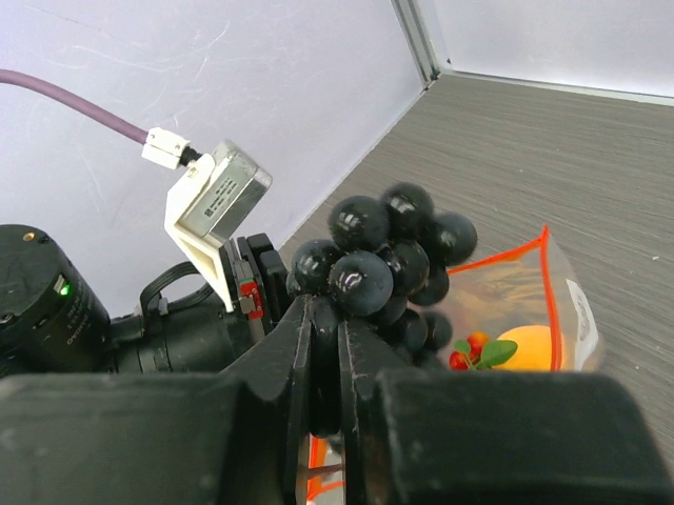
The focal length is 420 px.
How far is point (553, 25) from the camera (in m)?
0.577
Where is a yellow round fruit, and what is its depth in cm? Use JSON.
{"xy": [532, 357], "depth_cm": 33.5}
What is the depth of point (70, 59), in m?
0.489
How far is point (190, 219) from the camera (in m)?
0.185
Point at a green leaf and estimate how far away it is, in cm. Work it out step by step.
Position in the image: (497, 351)
Edges: (481, 354), (514, 354)
Apparent size = 514 - 481 = 33 px
Actual size ≈ 2.6 cm
Depth = focal length × actual size / apparent size = 420 × 2.6 / 33 = 33.1 cm
